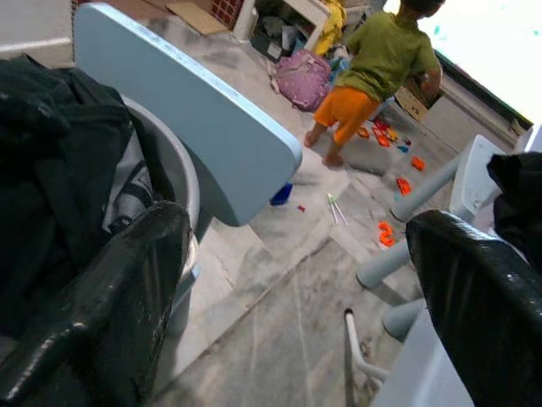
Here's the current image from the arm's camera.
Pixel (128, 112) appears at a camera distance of 17.3 inches.
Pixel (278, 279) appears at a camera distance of 43.9 inches.
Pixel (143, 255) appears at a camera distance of 2.8 inches.
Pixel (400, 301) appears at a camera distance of 50.0 inches.
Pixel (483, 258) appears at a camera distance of 2.7 inches.
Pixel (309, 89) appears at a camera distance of 64.0 inches.
